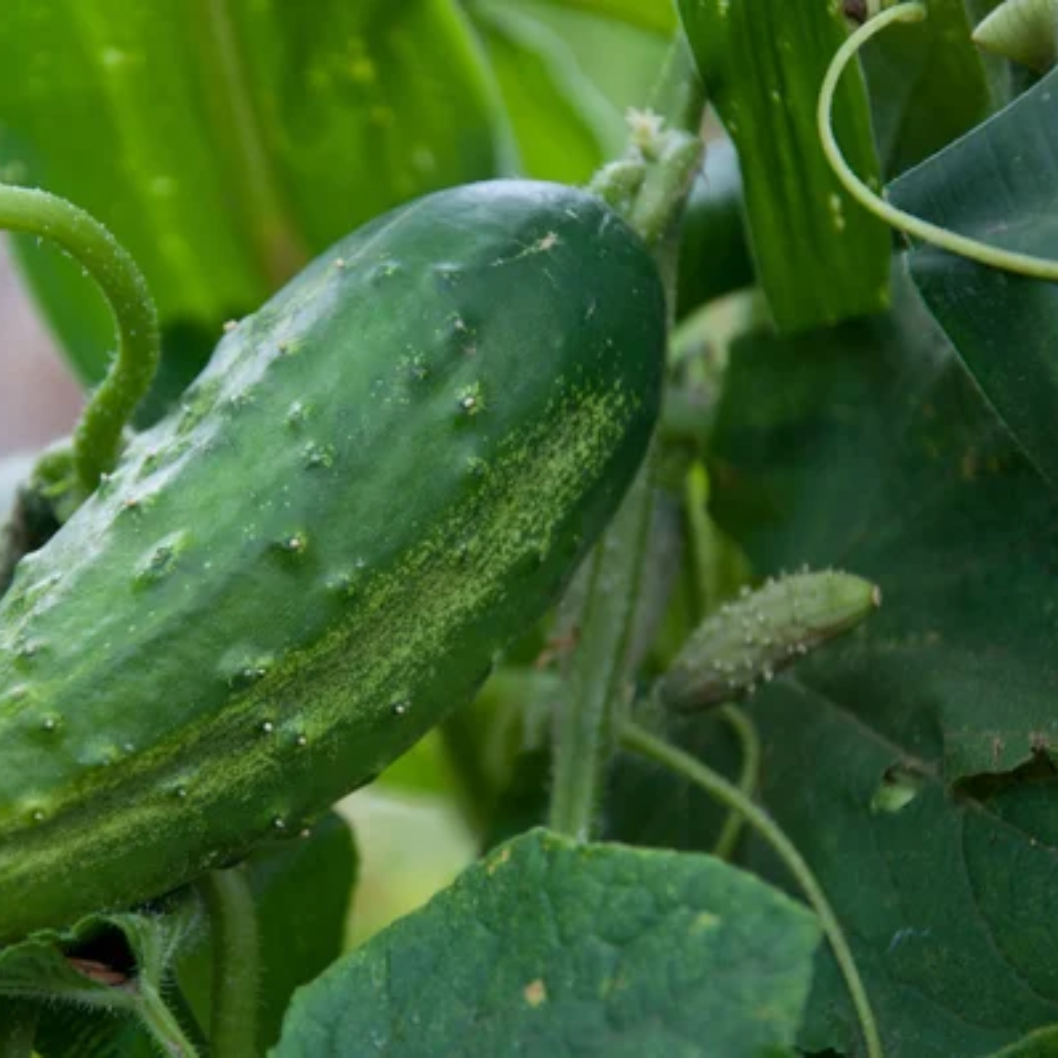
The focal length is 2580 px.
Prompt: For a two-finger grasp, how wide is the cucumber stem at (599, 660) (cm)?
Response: Roughly 1.0 centimetres.

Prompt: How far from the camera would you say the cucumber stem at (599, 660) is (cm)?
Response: I'd estimate 36.7 centimetres.

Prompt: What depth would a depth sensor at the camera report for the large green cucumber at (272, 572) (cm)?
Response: The large green cucumber at (272, 572) sits about 30.7 centimetres away.

